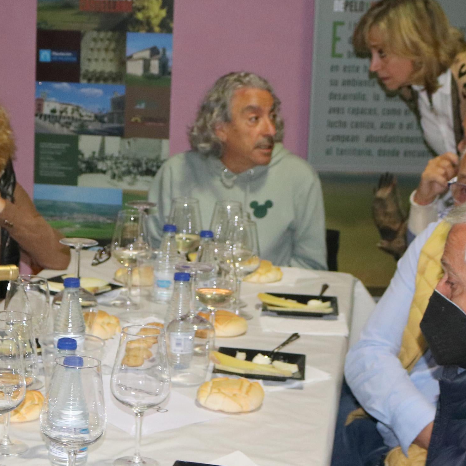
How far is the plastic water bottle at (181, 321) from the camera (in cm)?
233.0
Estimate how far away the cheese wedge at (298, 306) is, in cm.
318.8
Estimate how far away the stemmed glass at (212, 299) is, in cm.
293.4
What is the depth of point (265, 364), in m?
2.62
